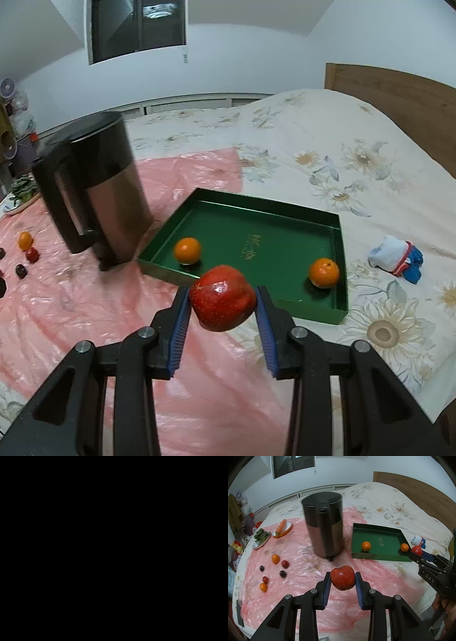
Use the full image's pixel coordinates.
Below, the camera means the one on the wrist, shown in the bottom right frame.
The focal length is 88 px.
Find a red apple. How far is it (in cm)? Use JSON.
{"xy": [342, 579], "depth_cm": 9.6}
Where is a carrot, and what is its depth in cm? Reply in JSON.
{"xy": [282, 526], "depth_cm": 47.3}
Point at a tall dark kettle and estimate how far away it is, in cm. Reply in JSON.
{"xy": [323, 524], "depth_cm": 17.7}
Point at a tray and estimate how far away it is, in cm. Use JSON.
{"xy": [389, 557], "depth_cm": 31.5}
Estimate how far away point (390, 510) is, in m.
0.601
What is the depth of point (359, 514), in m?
0.570
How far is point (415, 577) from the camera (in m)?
0.253
